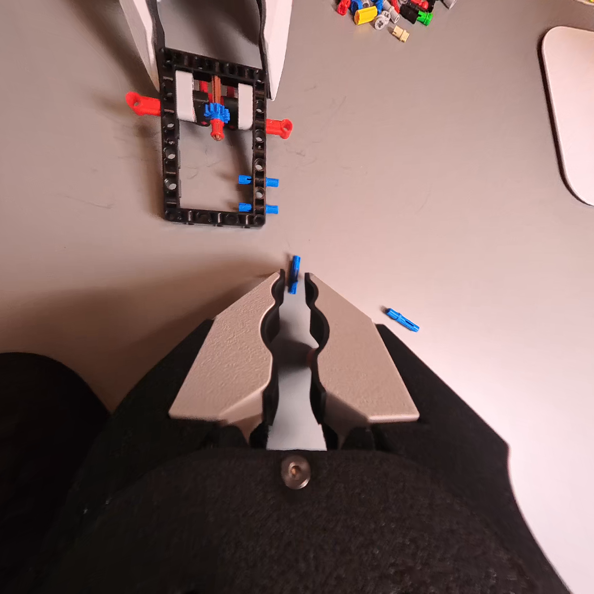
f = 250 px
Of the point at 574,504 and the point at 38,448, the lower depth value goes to the point at 38,448.
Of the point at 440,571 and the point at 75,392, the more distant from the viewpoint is the point at 75,392.
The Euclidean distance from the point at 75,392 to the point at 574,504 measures 32.2 cm.
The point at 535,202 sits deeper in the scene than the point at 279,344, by 4.7 cm.
